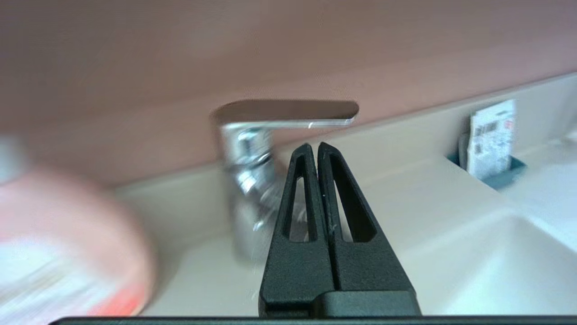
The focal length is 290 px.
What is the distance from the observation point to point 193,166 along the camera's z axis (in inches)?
11.30

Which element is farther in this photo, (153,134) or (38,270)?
(153,134)

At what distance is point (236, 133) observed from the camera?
0.717 feet

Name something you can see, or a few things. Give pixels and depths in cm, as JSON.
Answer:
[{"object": "chrome faucet", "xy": [253, 180], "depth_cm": 23.6}, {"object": "counter", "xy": [405, 180], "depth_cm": 37.9}, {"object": "printed card", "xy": [491, 137], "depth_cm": 40.9}]

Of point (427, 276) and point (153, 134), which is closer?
point (153, 134)

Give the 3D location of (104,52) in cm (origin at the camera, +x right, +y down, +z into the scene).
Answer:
(-13.2, -8.3, 21.2)

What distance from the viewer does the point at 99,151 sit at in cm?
24.4

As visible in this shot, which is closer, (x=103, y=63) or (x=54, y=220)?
(x=54, y=220)

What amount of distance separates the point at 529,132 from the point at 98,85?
60.2 centimetres

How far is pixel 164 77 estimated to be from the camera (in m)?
0.237

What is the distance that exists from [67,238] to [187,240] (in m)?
0.132

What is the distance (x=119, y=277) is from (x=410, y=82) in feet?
1.153

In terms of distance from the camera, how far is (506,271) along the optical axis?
0.325 meters

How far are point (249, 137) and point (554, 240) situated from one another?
1.100ft

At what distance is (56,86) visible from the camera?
8.28 inches

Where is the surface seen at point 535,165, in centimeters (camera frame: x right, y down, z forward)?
(40.6, -0.4, 47.3)

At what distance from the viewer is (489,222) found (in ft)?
1.072

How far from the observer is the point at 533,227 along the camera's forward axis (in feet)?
1.050
